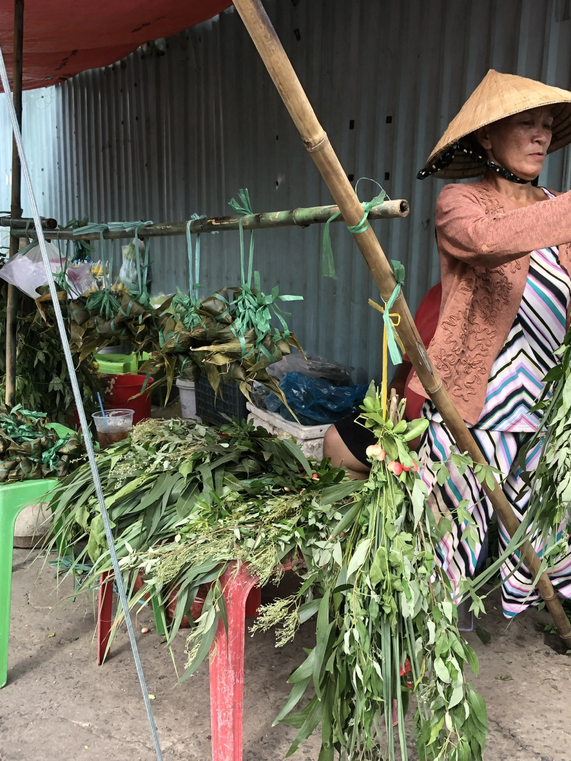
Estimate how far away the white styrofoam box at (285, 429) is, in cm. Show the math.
Edges: (246, 403), (330, 426)
Physical size ≈ 37.4 cm
Apparent size = √((330 − 246)² + (426 − 403)²) = 87 px
Focal length ≈ 720 px
Distance = focal length × physical size / apparent size = 720 × 37.4 / 87 = 309.5 cm
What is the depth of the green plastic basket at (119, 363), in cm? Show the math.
Edges: (95, 358), (148, 357)
Physical size ≈ 34.6 cm
Apparent size = √((148 − 95)² + (358 − 357)²) = 53 px
Distance = focal length × physical size / apparent size = 720 × 34.6 / 53 = 470.0 cm
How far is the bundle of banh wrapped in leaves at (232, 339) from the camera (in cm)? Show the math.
Edges: (151, 346), (302, 346)
Physical size ≈ 35.9 cm
Apparent size = 302 − 151 = 151 px
Distance = focal length × physical size / apparent size = 720 × 35.9 / 151 = 171.2 cm
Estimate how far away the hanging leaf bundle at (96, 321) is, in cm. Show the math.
Edges: (40, 314), (154, 315)
Physical size ≈ 32.0 cm
Apparent size = √((154 − 40)² + (315 − 314)²) = 114 px
Distance = focal length × physical size / apparent size = 720 × 32.0 / 114 = 202.1 cm
